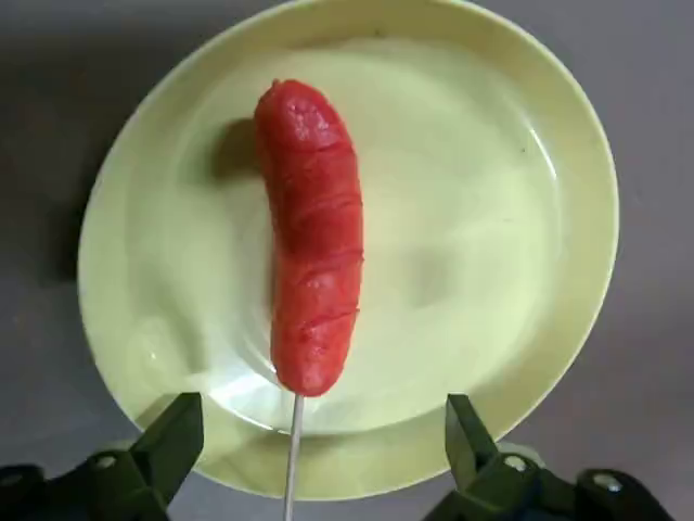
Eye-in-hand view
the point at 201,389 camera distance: 6.2 inches
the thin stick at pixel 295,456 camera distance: 6.2 inches
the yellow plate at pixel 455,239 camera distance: 6.3 inches
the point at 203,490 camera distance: 7.2 inches
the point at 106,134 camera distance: 4.8 inches
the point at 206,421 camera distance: 6.2 inches
